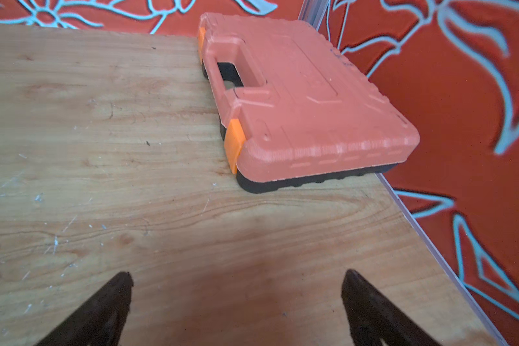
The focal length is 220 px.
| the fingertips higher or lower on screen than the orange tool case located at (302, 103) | Lower |
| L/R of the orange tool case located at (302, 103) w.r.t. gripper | Right |
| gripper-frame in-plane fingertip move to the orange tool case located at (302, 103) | Right by 6.4 cm, up by 3.7 cm |
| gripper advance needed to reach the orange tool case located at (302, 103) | 15.8 cm |
